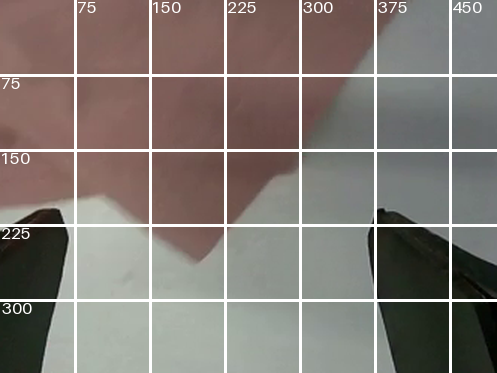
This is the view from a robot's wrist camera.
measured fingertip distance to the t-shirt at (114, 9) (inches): 3.9
